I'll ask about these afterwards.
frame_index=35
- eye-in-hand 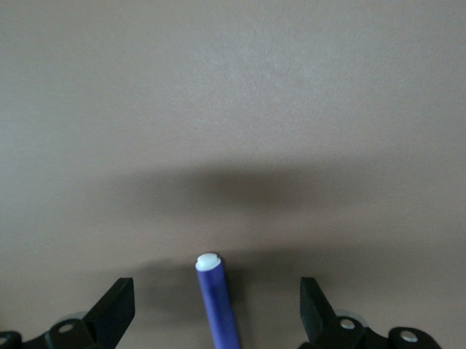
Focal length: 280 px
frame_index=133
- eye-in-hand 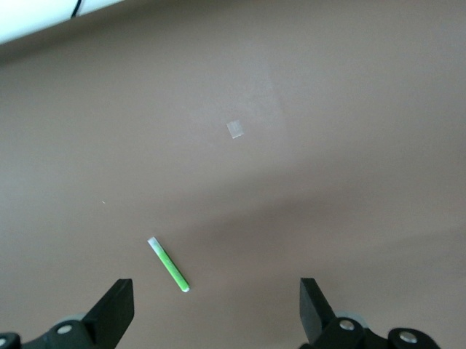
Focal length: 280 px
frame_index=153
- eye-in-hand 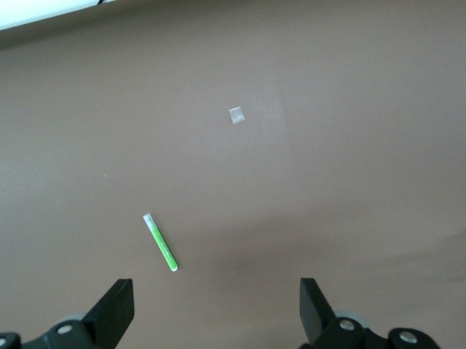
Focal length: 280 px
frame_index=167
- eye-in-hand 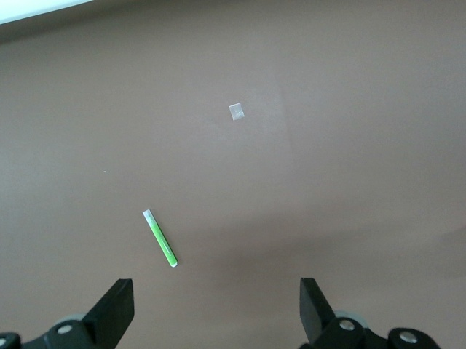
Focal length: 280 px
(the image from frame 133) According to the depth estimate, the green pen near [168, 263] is 0.57 metres from the camera.
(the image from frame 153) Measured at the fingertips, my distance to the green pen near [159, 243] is 0.45 metres.
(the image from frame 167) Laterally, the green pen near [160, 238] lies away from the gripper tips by 0.15 metres to the left.
